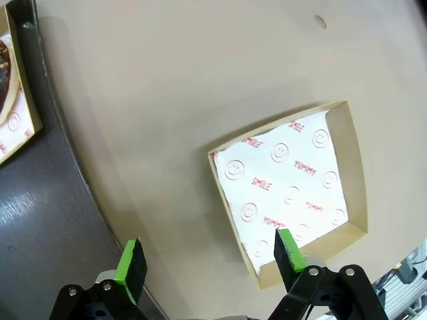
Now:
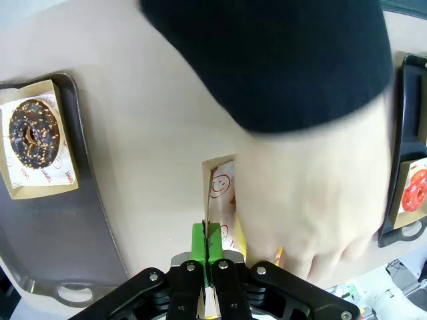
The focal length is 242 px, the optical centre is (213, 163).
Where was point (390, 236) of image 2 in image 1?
out of view
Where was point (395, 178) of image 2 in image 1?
out of view
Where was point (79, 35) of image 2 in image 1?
out of view
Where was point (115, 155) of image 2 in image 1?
[91, 82]
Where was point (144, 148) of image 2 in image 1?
[133, 58]
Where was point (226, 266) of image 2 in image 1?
on the gripper
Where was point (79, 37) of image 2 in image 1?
out of view
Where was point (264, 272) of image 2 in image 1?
on the gripper
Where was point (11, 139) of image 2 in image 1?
out of view
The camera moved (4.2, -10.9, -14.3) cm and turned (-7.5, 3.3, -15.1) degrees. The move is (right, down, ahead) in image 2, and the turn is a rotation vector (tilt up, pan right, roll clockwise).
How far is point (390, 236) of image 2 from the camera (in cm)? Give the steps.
In image 1: out of view, so can't triangulate
Depth by eye ≈ 41.4 cm
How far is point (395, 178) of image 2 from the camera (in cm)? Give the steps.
In image 1: out of view, so can't triangulate
Depth by eye ≈ 35.1 cm
